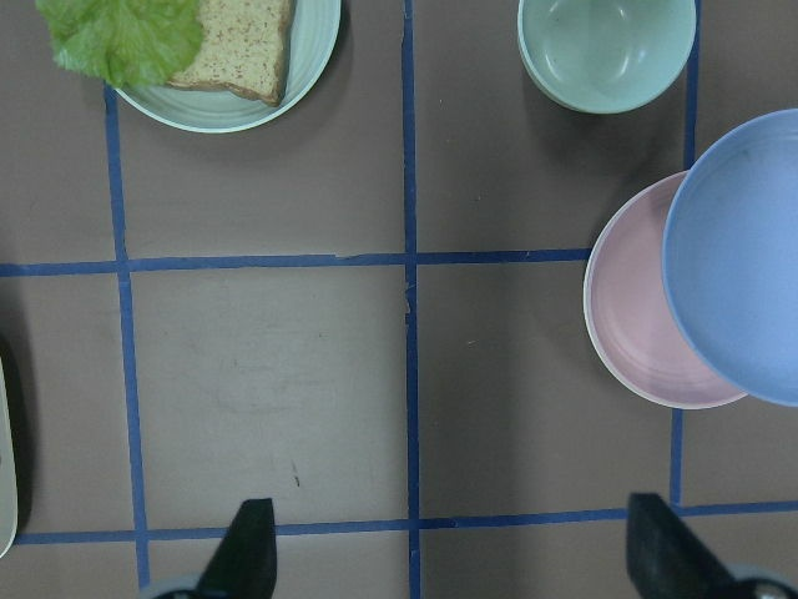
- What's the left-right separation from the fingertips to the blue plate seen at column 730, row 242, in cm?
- 24.2 cm to the right
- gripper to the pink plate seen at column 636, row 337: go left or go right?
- Right
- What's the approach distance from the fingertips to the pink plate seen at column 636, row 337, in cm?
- 34.7 cm
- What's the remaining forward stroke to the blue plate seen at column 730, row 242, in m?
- 0.305 m
